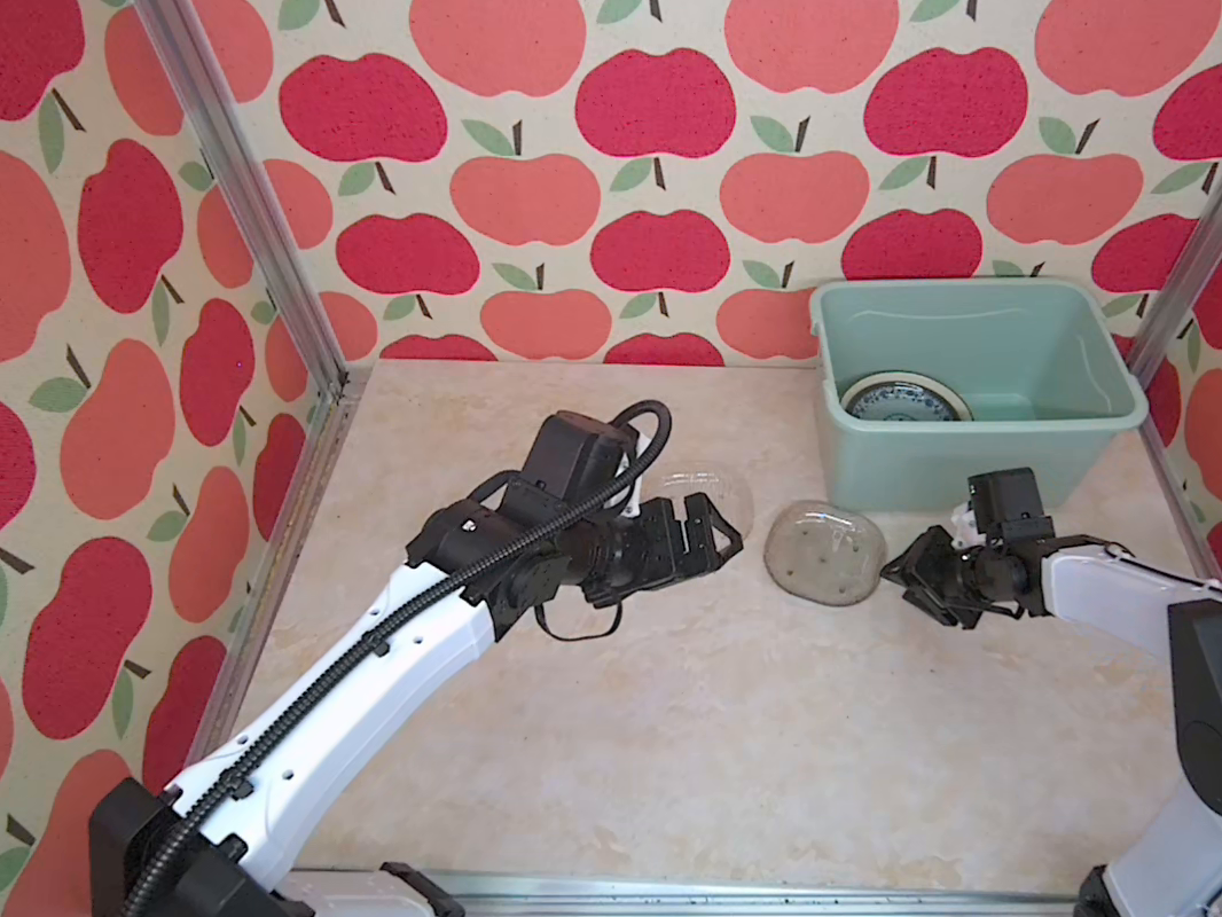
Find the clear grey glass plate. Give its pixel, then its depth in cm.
(820, 551), 104.7 cm
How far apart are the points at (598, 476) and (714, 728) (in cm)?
42.7
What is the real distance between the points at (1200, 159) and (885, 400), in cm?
46.2
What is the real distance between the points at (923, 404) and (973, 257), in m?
0.210
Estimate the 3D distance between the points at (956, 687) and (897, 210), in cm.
59.3
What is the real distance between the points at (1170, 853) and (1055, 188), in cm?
77.1
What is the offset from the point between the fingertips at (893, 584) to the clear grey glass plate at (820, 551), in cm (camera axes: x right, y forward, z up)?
-7.5, 6.9, 2.9
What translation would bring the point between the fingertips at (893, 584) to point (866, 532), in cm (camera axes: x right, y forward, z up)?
-1.7, 7.1, 5.3
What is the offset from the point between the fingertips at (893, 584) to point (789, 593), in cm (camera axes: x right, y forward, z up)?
-12.0, 1.0, -1.2
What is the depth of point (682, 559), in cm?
65.8
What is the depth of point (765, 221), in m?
1.086
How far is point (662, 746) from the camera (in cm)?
89.3
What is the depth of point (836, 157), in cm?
102.5
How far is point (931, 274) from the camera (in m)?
1.158
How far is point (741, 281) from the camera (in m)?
1.156
